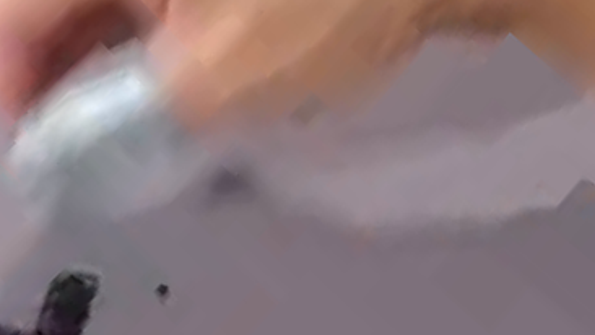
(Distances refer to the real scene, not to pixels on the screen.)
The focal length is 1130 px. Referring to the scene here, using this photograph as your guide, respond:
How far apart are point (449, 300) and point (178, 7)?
5.54 inches

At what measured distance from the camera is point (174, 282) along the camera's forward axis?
13.08 inches

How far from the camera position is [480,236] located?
13.75 inches

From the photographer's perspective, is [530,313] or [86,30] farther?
[530,313]

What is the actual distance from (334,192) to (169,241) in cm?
5.2

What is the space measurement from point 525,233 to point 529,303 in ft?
0.070

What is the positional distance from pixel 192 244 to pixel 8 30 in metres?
0.094

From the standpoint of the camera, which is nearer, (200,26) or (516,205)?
(200,26)

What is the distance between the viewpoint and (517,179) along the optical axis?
13.74 inches

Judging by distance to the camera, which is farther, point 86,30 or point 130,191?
point 130,191

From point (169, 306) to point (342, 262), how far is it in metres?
0.054

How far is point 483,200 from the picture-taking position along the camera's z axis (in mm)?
350

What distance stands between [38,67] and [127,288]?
0.085m

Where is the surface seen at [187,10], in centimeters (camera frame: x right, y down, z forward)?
(-2.4, -3.5, 25.2)

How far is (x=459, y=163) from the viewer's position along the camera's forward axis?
0.349m

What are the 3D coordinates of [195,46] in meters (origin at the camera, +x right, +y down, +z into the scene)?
(-0.023, -0.027, 0.255)

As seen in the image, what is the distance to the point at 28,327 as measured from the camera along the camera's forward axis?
32.1 cm

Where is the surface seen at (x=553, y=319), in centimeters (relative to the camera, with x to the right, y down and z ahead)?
(7.8, 4.6, 34.6)

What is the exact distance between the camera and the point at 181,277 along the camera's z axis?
33.2 centimetres

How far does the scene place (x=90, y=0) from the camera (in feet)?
0.852

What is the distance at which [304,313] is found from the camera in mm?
336
